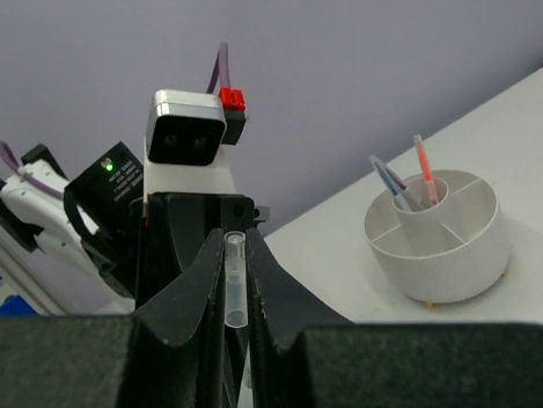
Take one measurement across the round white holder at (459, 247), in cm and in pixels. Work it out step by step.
Actual size ≈ 13.3 cm
Edges: (380, 263), (500, 214)
Apparent size = √((500 - 380)² + (263 - 214)²) = 130 px
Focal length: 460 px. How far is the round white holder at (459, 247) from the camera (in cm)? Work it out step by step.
Distance = focal length · actual size / apparent size = 460 · 13.3 / 130 = 47.1 cm
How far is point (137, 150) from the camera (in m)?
0.74
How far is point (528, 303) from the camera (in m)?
0.47
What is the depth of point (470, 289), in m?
0.48
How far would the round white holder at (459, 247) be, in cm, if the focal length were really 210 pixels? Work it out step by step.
Distance = focal length · actual size / apparent size = 210 · 13.3 / 130 = 21.5 cm
